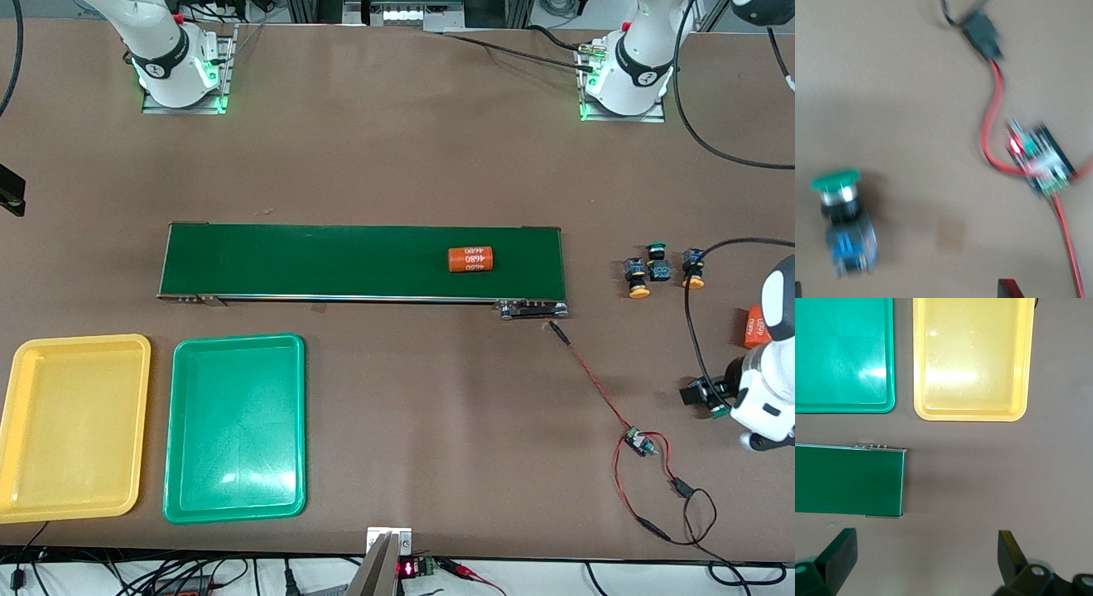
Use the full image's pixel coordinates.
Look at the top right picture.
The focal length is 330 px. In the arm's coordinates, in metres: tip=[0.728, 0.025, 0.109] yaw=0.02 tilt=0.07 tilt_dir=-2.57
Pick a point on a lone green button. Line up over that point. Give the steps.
Lone green button: at (844, 225)
Spot straight below the gripper: (919, 217)
Gap right in the image ≈ -0.055 m
Gap up in the image ≈ 0.004 m
Image right, in the arm's axes = (cos(yaw), sin(yaw)) = (cos(0.02), sin(0.02)) = (1.000, 0.020)
Image up, in the arm's axes = (-sin(yaw), cos(yaw)) = (-0.020, 1.000)
Move = gap right · image right + gap up · image up = -0.055 · (1.000, 0.020) + 0.004 · (-0.020, 1.000) = (-0.055, 0.003) m
Goal = tip + move = (0.728, 0.025) + (-0.055, 0.003) = (0.673, 0.028) m
Distance to move = √((-0.055)² + 0.003²) = 0.055 m
Lined up before the move (within 0.02 m)? 0.055 ≥ 0.02, so no
